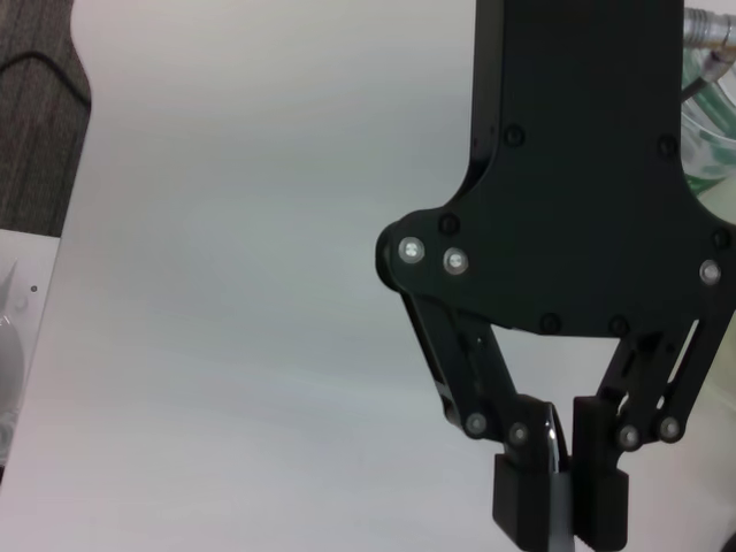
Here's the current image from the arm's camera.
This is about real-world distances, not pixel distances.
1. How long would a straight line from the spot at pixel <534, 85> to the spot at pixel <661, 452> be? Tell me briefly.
Roughly 28.3 centimetres in a straight line.
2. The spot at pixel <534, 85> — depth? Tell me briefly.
Estimated at 15.6 centimetres.
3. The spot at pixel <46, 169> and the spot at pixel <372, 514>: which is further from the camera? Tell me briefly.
Probably the spot at pixel <46, 169>.
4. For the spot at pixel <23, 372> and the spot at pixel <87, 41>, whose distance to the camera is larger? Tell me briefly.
the spot at pixel <23, 372>
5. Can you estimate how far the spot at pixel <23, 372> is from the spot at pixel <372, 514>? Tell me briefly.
Around 63.9 centimetres.
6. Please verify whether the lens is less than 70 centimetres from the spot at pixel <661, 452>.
Yes.
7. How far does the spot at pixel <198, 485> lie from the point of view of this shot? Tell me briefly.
Estimated at 35.3 centimetres.
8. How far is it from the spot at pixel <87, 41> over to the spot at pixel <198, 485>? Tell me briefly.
approx 25.6 centimetres
